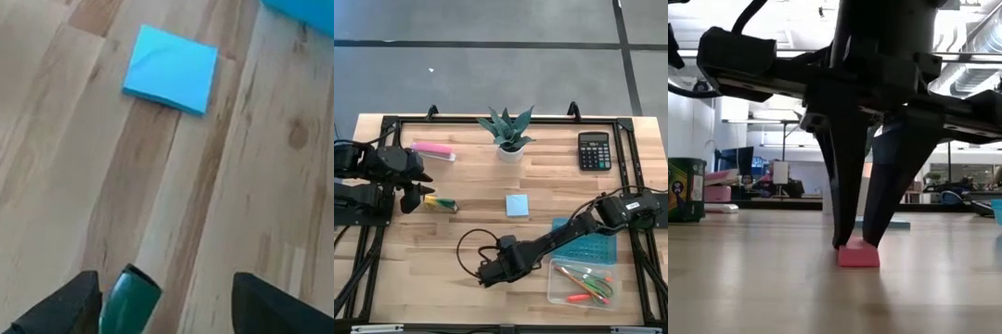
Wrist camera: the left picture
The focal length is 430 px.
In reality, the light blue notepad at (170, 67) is 7.9 cm wide.
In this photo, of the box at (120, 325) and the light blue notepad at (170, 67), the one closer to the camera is the box.
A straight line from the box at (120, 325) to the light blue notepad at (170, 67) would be 25.5 cm long.
